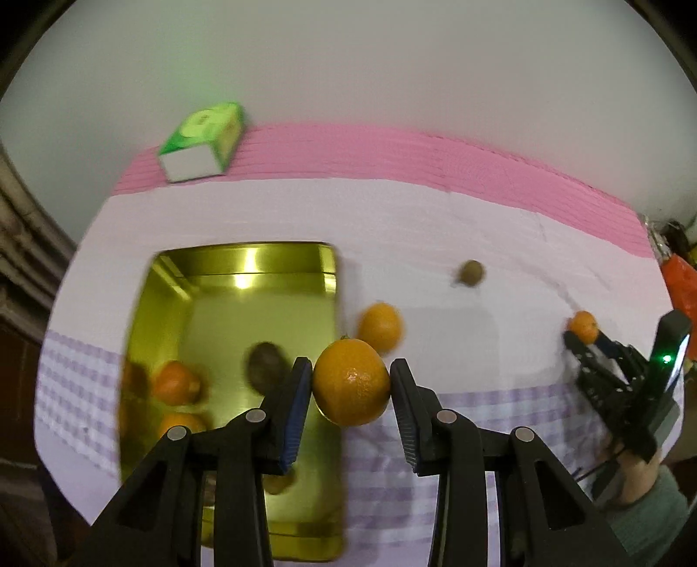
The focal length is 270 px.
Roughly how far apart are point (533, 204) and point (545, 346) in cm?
22.1

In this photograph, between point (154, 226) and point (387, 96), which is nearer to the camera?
point (154, 226)

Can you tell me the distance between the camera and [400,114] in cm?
35.2

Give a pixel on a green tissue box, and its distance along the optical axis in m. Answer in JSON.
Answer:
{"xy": [203, 142], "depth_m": 0.269}

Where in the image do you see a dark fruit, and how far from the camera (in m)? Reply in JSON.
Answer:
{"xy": [266, 369], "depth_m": 0.177}

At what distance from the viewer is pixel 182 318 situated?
0.22m

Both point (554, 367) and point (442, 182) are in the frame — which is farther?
point (442, 182)

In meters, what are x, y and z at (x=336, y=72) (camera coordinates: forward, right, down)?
(0.294, -0.018, -0.326)

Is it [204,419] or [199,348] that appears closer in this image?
[204,419]

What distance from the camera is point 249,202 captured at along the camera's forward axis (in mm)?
293

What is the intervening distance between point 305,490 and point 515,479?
6.77 inches

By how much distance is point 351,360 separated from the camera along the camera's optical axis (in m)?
0.11

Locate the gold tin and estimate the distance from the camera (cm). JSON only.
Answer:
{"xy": [244, 266], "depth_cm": 23.2}

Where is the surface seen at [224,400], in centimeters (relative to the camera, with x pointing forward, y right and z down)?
(19.3, -10.3, 8.8)

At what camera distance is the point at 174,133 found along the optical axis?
285mm

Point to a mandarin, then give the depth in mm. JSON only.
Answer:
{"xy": [174, 384], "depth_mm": 168}

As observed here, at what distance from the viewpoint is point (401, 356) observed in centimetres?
21.5

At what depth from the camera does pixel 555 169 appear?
14.34 inches

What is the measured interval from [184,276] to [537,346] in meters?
0.37

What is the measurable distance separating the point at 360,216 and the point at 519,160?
0.34 m

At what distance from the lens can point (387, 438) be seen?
0.607ft
